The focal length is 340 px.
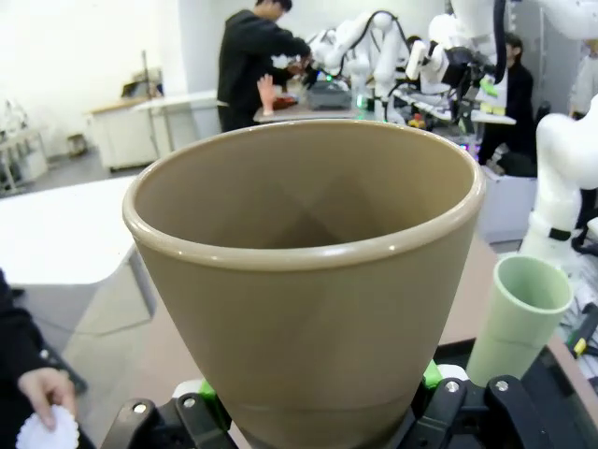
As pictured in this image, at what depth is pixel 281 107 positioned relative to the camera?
1.926 metres

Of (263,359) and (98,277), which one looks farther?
(98,277)

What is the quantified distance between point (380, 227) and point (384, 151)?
2.6cm

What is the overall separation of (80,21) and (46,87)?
4.071ft

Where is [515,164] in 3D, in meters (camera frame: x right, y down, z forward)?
(1.409, -0.422, 1.873)

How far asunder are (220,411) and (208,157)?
0.264ft

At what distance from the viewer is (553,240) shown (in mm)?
573

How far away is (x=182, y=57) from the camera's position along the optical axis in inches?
119.35

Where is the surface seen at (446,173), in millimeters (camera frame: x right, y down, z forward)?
(40, -15, 85)

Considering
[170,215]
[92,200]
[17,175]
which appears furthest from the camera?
[17,175]

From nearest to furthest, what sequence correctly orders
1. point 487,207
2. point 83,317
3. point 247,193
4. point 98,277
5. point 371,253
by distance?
point 371,253 < point 247,193 < point 98,277 < point 83,317 < point 487,207

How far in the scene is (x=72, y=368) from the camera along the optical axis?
1.350 meters

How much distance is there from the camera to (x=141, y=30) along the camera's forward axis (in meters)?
3.667

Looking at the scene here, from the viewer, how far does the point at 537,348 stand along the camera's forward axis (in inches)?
9.68

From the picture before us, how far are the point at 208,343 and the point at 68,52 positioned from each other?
18.656 feet

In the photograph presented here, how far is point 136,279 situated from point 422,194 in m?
0.948

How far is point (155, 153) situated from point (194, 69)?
103.2 centimetres

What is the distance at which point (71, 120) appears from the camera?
4.378m

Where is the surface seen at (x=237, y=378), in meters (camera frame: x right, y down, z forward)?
(-0.013, 0.033, 0.069)

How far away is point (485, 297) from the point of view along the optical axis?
46.5 cm

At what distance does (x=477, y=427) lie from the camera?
0.082m

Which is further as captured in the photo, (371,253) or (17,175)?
(17,175)

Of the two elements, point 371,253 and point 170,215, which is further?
point 170,215
